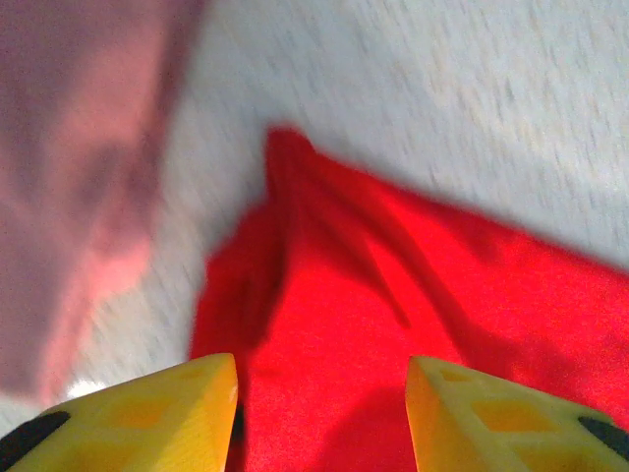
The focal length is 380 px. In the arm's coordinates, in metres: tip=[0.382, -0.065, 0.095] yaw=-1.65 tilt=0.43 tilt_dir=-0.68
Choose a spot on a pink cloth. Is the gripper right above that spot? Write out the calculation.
Pink cloth: pixel (80, 197)
Where the gripper would land: (275, 291)
Error right in the picture ~ -0.069 m
Error up in the picture ~ 0.043 m
Picture right, in the arm's axes = (cos(yaw), sin(yaw)) = (cos(-1.65), sin(-1.65)) = (-0.079, -0.997)
Picture up, in the arm's axes = (-sin(yaw), cos(yaw)) = (0.997, -0.079)
Move = error right * picture right + error up * picture up = -0.069 * (-0.079, -0.997) + 0.043 * (0.997, -0.079) = (0.048, 0.065) m
New position = tip + move = (0.382, -0.065) + (0.048, 0.065) = (0.430, 0.000) m
Length of the move = sqrt(0.048**2 + 0.065**2) = 0.081 m
Lined up (within 0.02 m)? 0.081 >= 0.02, so no
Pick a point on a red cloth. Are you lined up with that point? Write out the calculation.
Red cloth: pixel (413, 296)
Where the gripper would land: (275, 291)
Error right in the picture ~ 0.068 m
Error up in the picture ~ -0.008 m
Picture right, in the arm's axes = (cos(yaw), sin(yaw)) = (cos(-1.65), sin(-1.65)) = (-0.079, -0.997)
Picture up, in the arm's axes = (-sin(yaw), cos(yaw)) = (0.997, -0.079)
Move = error right * picture right + error up * picture up = 0.068 * (-0.079, -0.997) + (-0.008) * (0.997, -0.079) = (-0.013, -0.067) m
New position = tip + move = (0.382, -0.065) + (-0.013, -0.067) = (0.369, -0.132) m
Length of the move = sqrt((-0.013)**2 + (-0.067)**2) = 0.068 m
Lined up (within 0.02 m)? 0.068 >= 0.02, so no
